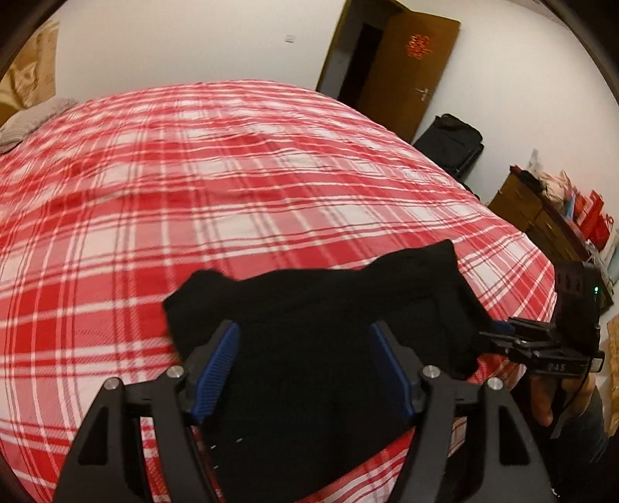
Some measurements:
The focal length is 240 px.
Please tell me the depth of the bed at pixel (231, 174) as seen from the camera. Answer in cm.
Roughly 34.2 centimetres from the viewpoint.
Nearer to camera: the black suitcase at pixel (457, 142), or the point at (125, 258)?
That would be the point at (125, 258).
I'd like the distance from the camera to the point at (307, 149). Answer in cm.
Around 46.4 centimetres.
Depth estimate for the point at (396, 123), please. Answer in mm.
It's about 2249 millimetres away.
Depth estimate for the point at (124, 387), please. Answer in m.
Roughly 0.062 metres.
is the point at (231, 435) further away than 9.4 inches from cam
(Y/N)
N
